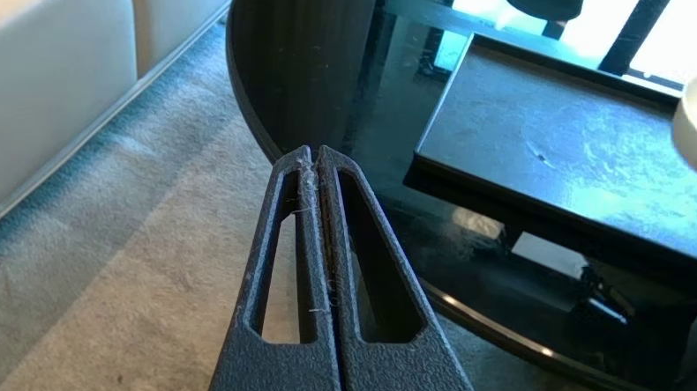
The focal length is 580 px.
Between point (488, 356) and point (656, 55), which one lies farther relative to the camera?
point (488, 356)

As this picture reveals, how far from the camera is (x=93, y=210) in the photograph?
3.257ft

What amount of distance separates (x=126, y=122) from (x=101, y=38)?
31.7 cm

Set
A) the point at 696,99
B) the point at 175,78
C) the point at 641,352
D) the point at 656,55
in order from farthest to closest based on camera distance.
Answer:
the point at 175,78 → the point at 656,55 → the point at 696,99 → the point at 641,352

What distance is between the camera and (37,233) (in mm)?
937

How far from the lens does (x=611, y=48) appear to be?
758 millimetres

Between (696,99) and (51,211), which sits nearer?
(696,99)

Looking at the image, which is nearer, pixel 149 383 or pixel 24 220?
pixel 149 383

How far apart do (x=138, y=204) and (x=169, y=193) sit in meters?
0.06

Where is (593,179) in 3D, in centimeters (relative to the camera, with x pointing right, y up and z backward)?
(21.7, 1.4, -56.0)

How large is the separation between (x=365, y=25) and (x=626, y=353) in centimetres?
44.7

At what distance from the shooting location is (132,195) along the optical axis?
3.378ft

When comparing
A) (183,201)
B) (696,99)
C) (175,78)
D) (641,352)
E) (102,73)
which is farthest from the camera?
(175,78)

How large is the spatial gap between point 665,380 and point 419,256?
0.602ft

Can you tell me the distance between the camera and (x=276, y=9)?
69.6cm

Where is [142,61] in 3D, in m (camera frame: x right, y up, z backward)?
(-0.383, 0.249, -1.028)

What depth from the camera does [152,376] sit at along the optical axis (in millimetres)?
799

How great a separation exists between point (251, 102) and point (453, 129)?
7.77 inches

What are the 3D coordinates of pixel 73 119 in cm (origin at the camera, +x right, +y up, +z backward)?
(-44.8, 12.4, -88.6)

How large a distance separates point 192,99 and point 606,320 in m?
0.99

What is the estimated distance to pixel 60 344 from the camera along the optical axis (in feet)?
2.65

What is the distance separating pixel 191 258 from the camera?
95.6 cm

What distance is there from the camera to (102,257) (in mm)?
927
